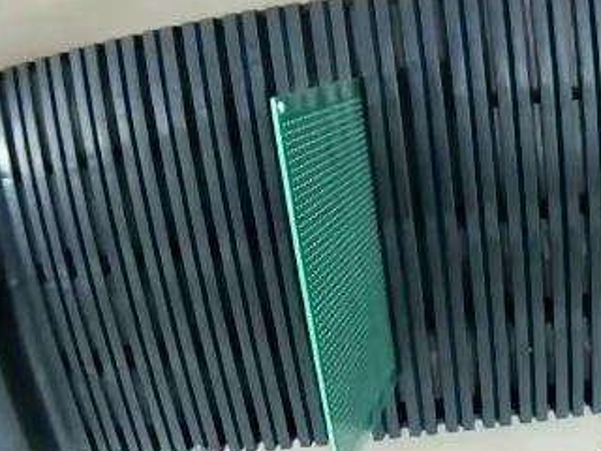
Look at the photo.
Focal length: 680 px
What's the camera depth reading for the spot at (x=252, y=61)?
1: 7 centimeters
2: 25 centimeters
3: 16 centimeters
4: 11 centimeters
-> 2
What depth would a depth sensor at the camera report for the spot at (x=282, y=119)?
1: 36 centimeters
2: 18 centimeters
3: 72 centimeters
-> 2
The spot at (x=412, y=36) is how far from the camera?
1: 24 centimeters
2: 43 centimeters
-> 1
Range to the spot at (x=429, y=354)?
1: 26 centimeters
2: 17 centimeters
-> 1
i need the depth for the spot at (x=228, y=324)
1: 9 centimeters
2: 16 centimeters
3: 27 centimeters
-> 3
